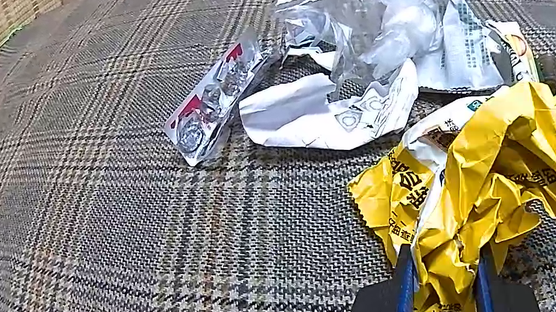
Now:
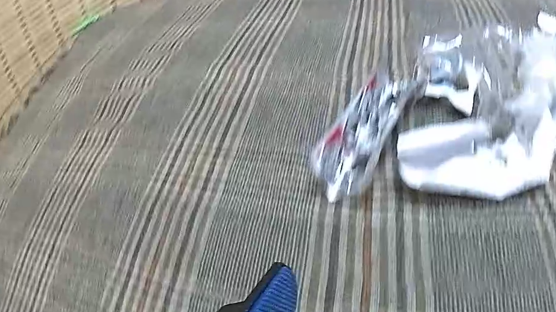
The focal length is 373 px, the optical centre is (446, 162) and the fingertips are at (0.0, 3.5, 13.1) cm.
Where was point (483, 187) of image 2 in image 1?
[331, 139]
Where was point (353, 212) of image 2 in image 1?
[209, 177]
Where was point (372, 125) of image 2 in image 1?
[238, 93]
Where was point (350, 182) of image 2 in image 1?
[210, 149]
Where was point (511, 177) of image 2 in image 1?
[365, 128]
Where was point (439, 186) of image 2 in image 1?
[283, 141]
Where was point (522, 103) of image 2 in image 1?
[379, 52]
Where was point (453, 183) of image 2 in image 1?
[297, 137]
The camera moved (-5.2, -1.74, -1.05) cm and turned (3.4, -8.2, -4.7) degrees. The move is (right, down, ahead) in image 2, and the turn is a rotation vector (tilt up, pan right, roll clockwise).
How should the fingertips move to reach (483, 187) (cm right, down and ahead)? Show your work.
In image 1: (331, 139)
Lens distortion: small
Without the rotation = (331, 139) rotated by (-3.4, 8.2, 4.7) degrees = (389, 155)
Shift in x = 389 - 483 = -94 px
Pixels from centre = 389 - 446 = -57 px
Depth = (focal length * move right - pixels from centre * move ahead) / shift = (373 * (-5.2) - (-57) * (-1.05)) / (-94) = (-1939.6 - 59.85) / (-94) = -1999.45 / (-94) = 21.3 cm
Right of the camera = (x - centre x) * depth / focal length = (483 - 446) * 21.3 / 373 = 2.1 cm
Down from the camera = (y - centre y) * depth / focal length = (187 - 162) * 21.3 / 373 = 1.4 cm
From the fingertips = (right, down, depth) - fingertips = (2.1, 1.4, 21.3) - (0.0, 3.5, 13.1) = (2.1, -2.1, 8.2) cm
Between the fingers? no
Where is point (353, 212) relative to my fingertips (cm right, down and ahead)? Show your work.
In image 1: (209, 177)
Lens distortion: too large to triangulate
Depth ~ 19.7 cm
Right of the camera ~ -5.1 cm
Down from the camera ~ 2.7 cm
From the fingertips = (right, down, depth) - fingertips = (-5.1, 2.7, 19.7) - (0.0, 3.5, 13.1) = (-5.1, -0.8, 6.6) cm
Between the fingers? no
